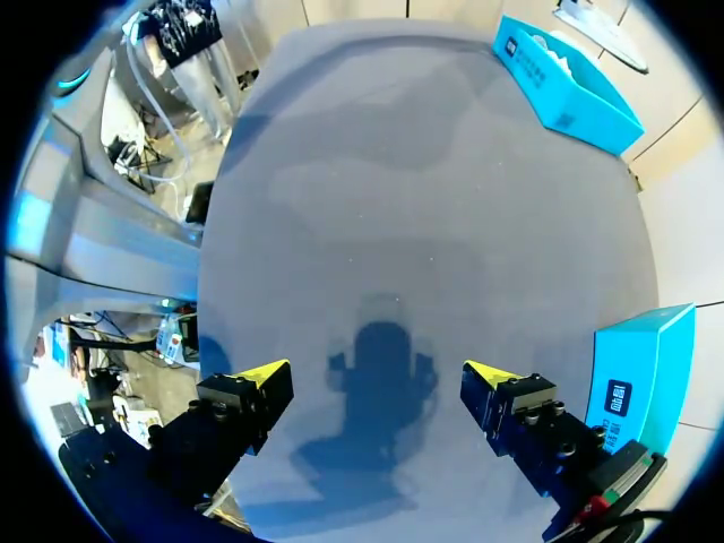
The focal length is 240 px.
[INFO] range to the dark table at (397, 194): 31.2 cm
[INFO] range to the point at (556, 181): 30.7 cm
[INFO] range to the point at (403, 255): 29.8 cm
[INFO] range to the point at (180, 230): 53.3 cm
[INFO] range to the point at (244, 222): 31.6 cm
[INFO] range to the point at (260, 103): 36.3 cm
